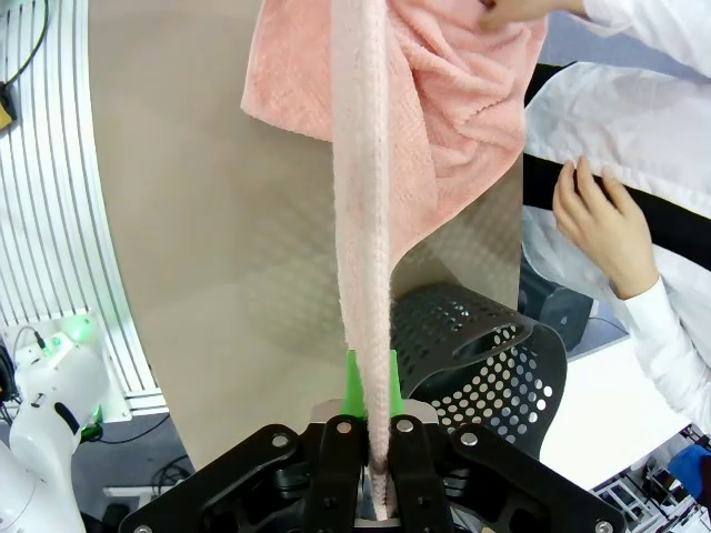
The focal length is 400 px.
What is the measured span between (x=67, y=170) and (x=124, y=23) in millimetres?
286

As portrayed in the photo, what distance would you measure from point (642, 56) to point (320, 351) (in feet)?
7.28

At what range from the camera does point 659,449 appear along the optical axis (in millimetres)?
1917

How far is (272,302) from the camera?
546 millimetres

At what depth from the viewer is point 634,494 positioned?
2446 millimetres

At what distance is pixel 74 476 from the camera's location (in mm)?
1674

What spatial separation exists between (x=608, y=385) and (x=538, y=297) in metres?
0.52

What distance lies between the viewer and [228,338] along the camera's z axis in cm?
54.7

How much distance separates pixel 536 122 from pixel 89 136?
72.5 cm

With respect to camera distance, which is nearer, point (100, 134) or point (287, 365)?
point (100, 134)

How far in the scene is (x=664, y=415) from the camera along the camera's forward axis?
3.280 ft

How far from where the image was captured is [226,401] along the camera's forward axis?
57.8 centimetres

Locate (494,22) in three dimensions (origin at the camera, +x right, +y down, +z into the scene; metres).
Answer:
(0.179, -0.326, 0.431)

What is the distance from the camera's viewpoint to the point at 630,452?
1.01 metres

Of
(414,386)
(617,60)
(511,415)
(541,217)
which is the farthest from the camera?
(617,60)

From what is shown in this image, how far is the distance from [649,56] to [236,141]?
7.442ft

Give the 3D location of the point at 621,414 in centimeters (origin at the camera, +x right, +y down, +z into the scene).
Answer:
(73.2, 39.3, 89.8)

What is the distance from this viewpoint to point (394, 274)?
57.9 centimetres

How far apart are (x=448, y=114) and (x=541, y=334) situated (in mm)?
311

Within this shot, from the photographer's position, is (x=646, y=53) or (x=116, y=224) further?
(x=646, y=53)

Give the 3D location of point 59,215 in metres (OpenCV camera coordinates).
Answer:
(-0.511, -0.098, 0.551)

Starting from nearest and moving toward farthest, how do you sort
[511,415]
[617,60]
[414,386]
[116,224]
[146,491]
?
1. [414,386]
2. [116,224]
3. [511,415]
4. [617,60]
5. [146,491]

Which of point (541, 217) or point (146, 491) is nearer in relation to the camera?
point (541, 217)
